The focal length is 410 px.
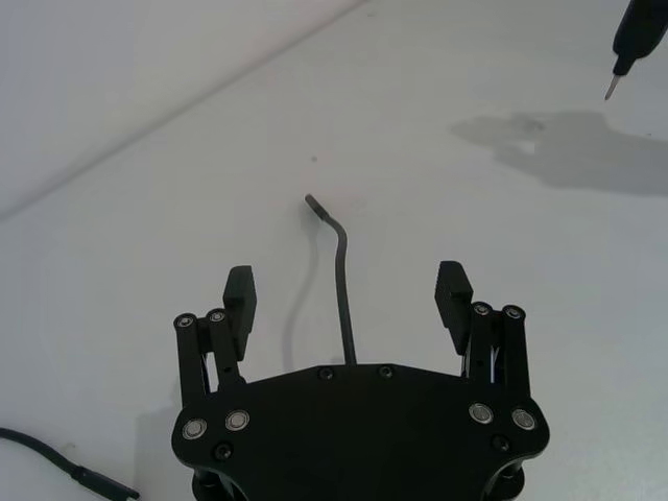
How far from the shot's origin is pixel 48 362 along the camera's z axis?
1.192 feet

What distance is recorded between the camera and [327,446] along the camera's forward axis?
0.096m

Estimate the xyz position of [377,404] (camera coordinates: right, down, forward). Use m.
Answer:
(0.011, 0.039, 0.106)

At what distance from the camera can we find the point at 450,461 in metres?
0.092

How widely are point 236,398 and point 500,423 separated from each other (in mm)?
67

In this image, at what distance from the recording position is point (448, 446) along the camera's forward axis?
3.75 inches

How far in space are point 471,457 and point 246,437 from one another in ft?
0.172

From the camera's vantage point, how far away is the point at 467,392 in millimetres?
108

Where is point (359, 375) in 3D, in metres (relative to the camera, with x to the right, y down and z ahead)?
(0.007, 0.034, 0.114)

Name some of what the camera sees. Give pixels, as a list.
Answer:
- cable [342, 303]
- plug [314, 201]

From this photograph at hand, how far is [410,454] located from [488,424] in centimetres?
2.2

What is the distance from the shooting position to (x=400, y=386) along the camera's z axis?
110 millimetres

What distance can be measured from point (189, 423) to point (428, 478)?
0.059m

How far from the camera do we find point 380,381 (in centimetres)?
11.2

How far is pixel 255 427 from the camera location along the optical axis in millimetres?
101
